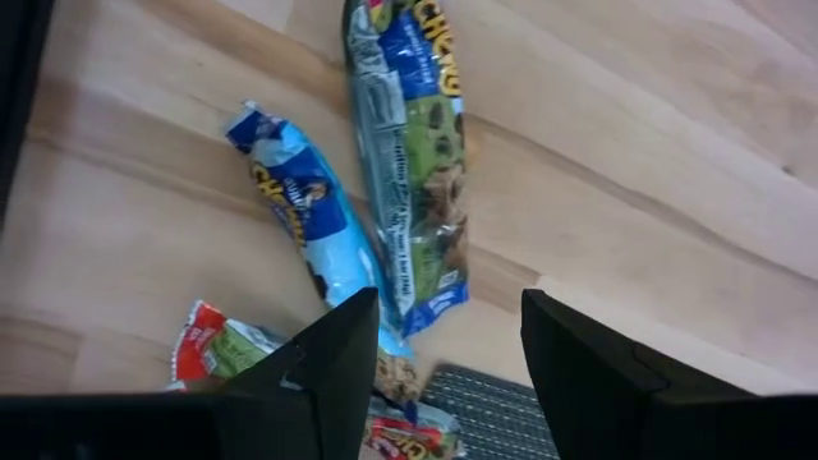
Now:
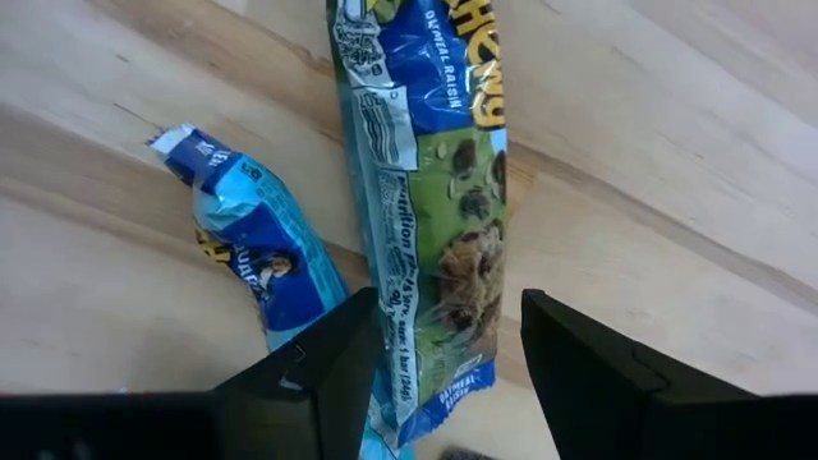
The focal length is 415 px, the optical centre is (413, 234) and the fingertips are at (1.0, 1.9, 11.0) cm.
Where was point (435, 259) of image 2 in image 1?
[421, 184]
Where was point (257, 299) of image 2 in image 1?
[300, 220]
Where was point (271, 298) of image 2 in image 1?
[312, 216]
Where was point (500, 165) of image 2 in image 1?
[459, 122]
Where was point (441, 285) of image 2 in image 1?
[426, 206]
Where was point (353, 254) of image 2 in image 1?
[358, 199]
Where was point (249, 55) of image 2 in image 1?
[287, 59]
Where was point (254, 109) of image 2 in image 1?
[289, 96]
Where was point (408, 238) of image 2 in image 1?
[402, 172]
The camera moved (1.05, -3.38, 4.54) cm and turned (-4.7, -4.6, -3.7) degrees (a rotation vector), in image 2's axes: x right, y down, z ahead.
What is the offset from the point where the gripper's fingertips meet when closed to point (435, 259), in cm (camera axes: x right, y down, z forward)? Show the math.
Match in image 1: (421, 184)
Lens distortion: small
Without the rotation = (421, 184) rotated by (4.7, 4.6, 3.7) degrees = (459, 150)
Shift in y = 150 − 259 = -109 px
Pixels from centre = 150 − 234 = -84 px
Depth = (focal length × move down − pixels from centre × move ahead) ÷ shift = (415 × (-3.38) − (-84) × 4.54) ÷ (-109) = (-1402.7 − (-381.36)) ÷ (-109) = -1021.34 ÷ (-109) = 9.4 cm
Right of the camera = (x − centre x) × depth ÷ focal length = (435 − 413) × 9.4 ÷ 415 = 0.5 cm
Down from the camera = (y − centre y) × depth ÷ focal length = (259 − 234) × 9.4 ÷ 415 = 0.6 cm
Offset = (right, down, depth) − fingertips = (0.5, 0.6, 9.4) − (1.0, 1.9, 11.0) = (-0.5, -1.3, -1.6) cm
Between the fingers? no
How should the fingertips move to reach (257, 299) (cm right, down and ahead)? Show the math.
Match in image 1: (300, 220)
Lens distortion: small
Without the rotation = (300, 220) rotated by (4.7, 4.6, 3.7) degrees = (337, 180)
Shift in y = 180 − 299 = -119 px
Pixels from centre = 180 − 234 = -54 px
Depth = (focal length × move down − pixels from centre × move ahead) ÷ shift = (415 × (-3.38) − (-54) × 4.54) ÷ (-119) = (-1402.7 − (-245.16)) ÷ (-119) = -1157.54 ÷ (-119) = 9.7 cm
Right of the camera = (x − centre x) × depth ÷ focal length = (257 − 413) × 9.7 ÷ 415 = -3.6 cm
Down from the camera = (y − centre y) × depth ÷ focal length = (299 − 234) × 9.7 ÷ 415 = 1.5 cm
Offset = (right, down, depth) − fingertips = (-3.6, 1.5, 9.7) − (1.0, 1.9, 11.0) = (-4.6, -0.4, -1.3) cm
Between the fingers? maybe
